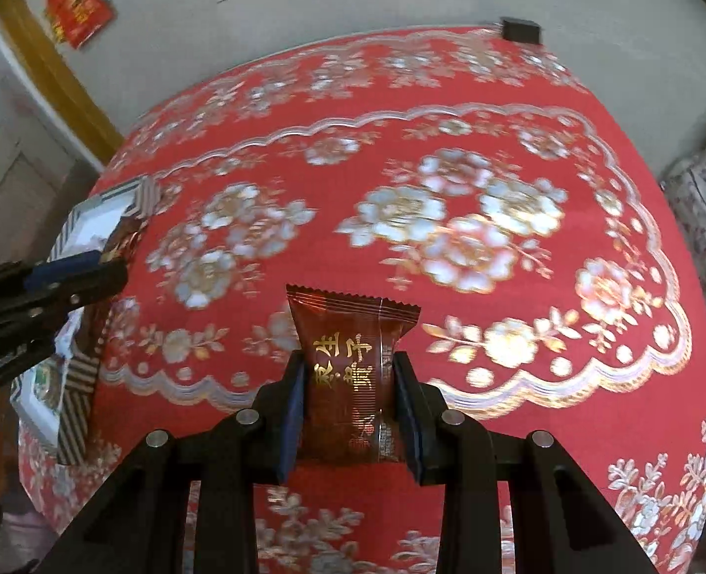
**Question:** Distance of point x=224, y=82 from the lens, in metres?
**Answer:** The camera is 0.44 metres from point x=224, y=82.

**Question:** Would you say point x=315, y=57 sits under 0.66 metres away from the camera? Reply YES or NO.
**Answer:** YES

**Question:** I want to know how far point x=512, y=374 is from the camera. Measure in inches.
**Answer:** Around 6 inches.

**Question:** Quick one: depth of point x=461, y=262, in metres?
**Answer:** Close to 0.19 metres.

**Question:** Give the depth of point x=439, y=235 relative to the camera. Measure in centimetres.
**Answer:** 20 centimetres.

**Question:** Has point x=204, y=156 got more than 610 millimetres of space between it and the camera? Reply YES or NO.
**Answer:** NO

